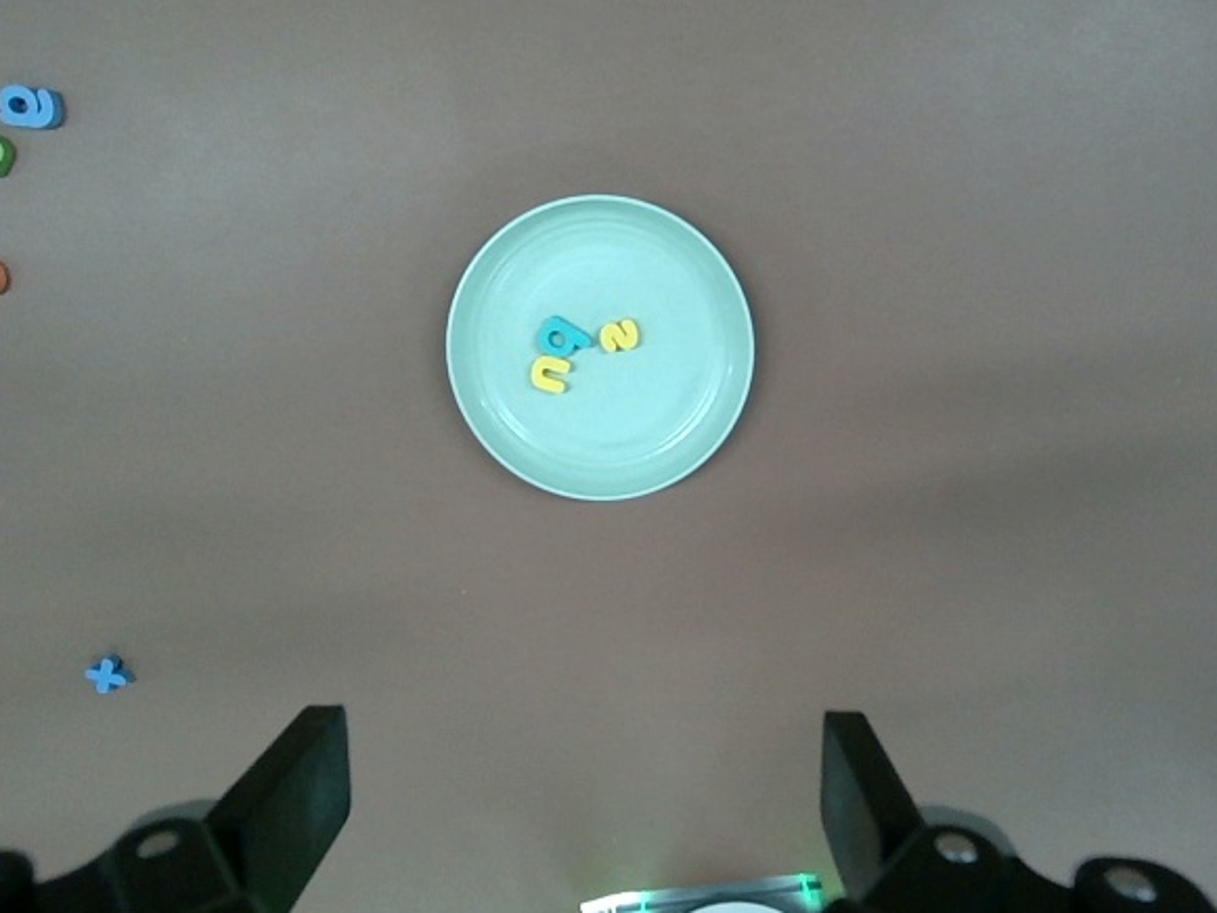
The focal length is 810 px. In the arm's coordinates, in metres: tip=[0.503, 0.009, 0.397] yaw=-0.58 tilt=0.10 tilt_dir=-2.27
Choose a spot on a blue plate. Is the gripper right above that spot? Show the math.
Blue plate: pixel (644, 415)
Spot straight below the gripper: (631, 395)
Gap right in the picture ≈ 0.008 m
Gap up in the picture ≈ -0.014 m
Picture right, in the arm's axes = (cos(yaw), sin(yaw)) = (cos(-0.58), sin(-0.58)) = (0.836, -0.548)
Picture up, in the arm's axes = (-sin(yaw), cos(yaw)) = (0.548, 0.836)
Move = gap right × picture right + gap up × picture up = 0.008 × (0.836, -0.548) + (-0.014) × (0.548, 0.836) = (-0.001, -0.016) m
Target = tip + move = (0.503, 0.009) + (-0.001, -0.016) = (0.502, -0.007) m
Length of the move = √((-0.001)² + (-0.016)²) = 0.016 m
Lined up (within 0.02 m)? 0.016 < 0.02, so yes
